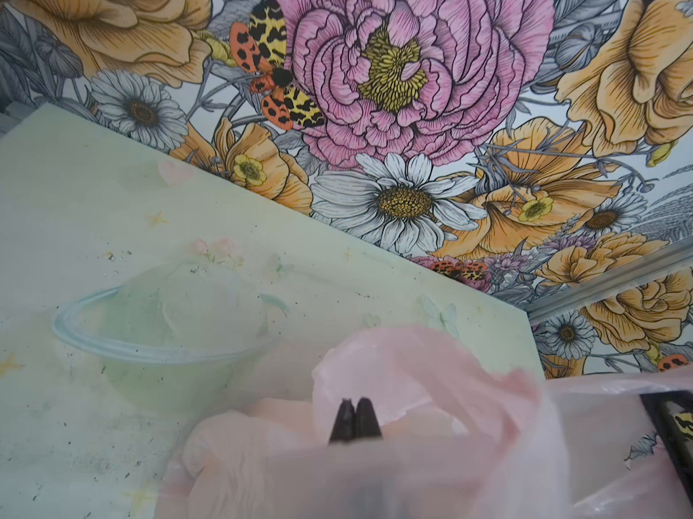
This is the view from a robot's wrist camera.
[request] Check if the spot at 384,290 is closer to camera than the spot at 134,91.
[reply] No
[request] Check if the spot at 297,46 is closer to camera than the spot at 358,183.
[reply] Yes
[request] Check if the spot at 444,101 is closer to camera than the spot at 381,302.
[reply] Yes
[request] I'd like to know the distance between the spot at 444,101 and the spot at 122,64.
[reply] About 44.3 centimeters
